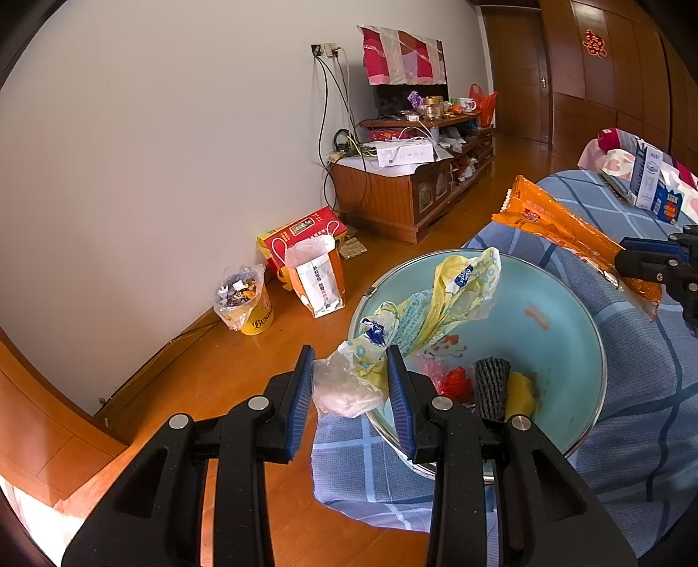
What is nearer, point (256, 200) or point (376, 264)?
point (256, 200)

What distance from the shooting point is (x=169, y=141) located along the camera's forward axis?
72.7 centimetres

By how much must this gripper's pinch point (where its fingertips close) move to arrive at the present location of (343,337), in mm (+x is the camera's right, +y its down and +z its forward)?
(-25, 148, 834)

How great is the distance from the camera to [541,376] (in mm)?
236

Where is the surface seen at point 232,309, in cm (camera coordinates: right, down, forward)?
(-43.2, 8.2, 92.7)

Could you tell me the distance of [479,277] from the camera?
0.156 metres

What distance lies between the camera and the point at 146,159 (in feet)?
2.259

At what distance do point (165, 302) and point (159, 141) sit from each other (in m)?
0.646

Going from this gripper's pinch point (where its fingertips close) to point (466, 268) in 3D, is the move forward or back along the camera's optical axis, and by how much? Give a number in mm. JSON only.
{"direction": "forward", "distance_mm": 21}

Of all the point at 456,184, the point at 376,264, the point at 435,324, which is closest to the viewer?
the point at 435,324

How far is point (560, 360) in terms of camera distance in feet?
0.663

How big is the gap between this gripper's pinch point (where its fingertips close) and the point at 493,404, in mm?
214

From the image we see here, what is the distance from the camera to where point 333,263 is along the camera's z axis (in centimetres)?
98.4

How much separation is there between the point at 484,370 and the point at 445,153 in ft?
3.865

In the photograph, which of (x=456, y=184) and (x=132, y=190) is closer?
(x=132, y=190)

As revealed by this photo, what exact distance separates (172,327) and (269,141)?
0.931m

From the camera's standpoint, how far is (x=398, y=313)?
0.459 feet

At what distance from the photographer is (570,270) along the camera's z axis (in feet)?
0.677

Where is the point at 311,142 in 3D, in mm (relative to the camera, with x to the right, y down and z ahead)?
(-190, -718, 1192)

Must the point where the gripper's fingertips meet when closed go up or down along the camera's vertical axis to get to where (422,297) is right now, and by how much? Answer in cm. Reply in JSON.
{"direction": "up", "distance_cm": 2.9}

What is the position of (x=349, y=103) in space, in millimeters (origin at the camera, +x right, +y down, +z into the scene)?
(-5, -1001, 1221)

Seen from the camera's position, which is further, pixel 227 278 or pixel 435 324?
pixel 227 278

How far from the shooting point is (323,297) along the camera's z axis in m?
1.007

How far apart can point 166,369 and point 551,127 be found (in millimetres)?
4372

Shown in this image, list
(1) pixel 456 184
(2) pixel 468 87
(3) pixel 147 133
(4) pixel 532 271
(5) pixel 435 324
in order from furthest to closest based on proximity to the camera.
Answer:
(2) pixel 468 87
(1) pixel 456 184
(3) pixel 147 133
(4) pixel 532 271
(5) pixel 435 324

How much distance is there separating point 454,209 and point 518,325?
141.1 centimetres

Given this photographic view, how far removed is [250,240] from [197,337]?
0.504 m
